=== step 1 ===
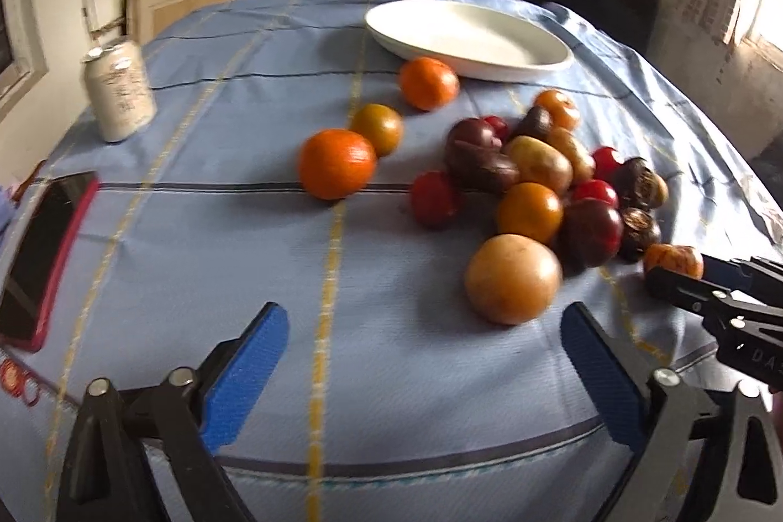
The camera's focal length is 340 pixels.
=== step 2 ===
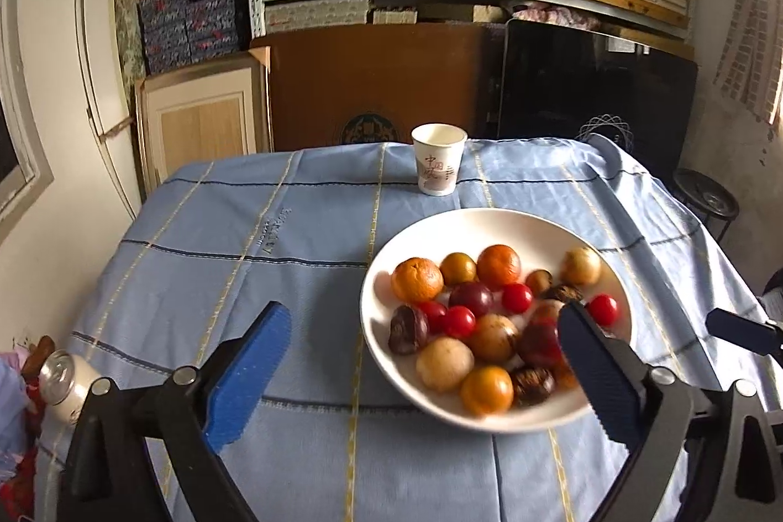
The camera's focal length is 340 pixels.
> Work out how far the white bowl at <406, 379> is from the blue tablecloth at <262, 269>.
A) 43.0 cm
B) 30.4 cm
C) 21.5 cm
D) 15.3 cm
C
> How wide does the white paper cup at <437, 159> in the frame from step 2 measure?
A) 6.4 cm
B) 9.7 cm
A
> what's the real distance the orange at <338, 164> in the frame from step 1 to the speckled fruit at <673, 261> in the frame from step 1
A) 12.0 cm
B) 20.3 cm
B
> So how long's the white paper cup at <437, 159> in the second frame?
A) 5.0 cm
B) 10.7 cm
B
